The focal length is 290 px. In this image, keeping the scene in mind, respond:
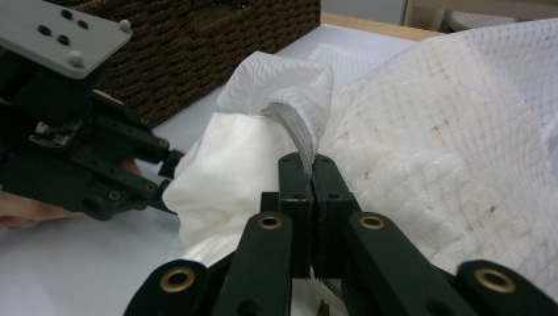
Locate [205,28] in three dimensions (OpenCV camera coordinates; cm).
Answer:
(-7.6, -13.5, 29.8)

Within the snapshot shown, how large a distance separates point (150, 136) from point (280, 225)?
0.165 meters

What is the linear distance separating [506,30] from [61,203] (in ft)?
0.909

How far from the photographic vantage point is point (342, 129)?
162 millimetres

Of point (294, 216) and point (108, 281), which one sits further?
point (108, 281)

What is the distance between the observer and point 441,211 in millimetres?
128

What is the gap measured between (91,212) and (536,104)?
27.4 centimetres

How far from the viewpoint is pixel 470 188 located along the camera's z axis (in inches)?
5.39

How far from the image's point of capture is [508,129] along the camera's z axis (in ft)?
0.535

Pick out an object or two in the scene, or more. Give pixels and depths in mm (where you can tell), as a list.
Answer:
- mesh bag (446, 152)
- cloth (224, 163): 130 mm

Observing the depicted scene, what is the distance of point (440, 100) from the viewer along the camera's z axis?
0.538 feet

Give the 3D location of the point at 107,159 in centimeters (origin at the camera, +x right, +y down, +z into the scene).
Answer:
(-11.7, 0.2, 19.5)

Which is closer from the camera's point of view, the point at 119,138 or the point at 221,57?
the point at 119,138

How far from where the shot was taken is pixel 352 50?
37.3cm

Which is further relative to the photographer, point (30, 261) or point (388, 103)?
point (30, 261)

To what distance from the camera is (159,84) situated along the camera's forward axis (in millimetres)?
281

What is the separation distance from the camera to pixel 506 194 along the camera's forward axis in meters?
0.141

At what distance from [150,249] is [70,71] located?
0.123 meters
